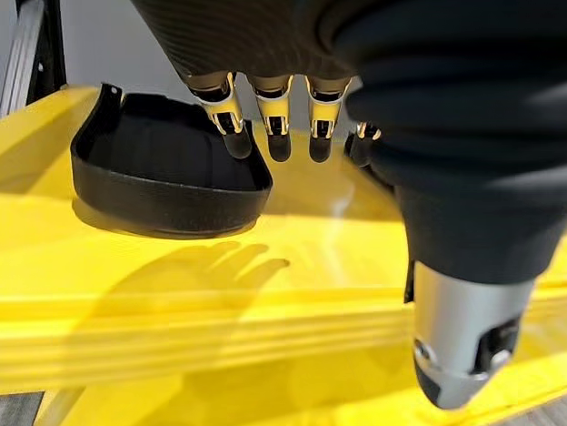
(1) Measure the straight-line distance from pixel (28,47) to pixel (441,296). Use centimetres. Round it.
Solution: 70 centimetres
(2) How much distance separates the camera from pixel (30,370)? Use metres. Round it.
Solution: 0.14 metres
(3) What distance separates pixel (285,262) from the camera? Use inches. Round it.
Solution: 9 inches
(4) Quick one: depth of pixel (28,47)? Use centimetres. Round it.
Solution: 50 centimetres
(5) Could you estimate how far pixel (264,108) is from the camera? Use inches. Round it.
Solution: 7 inches
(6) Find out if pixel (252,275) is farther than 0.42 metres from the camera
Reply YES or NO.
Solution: NO
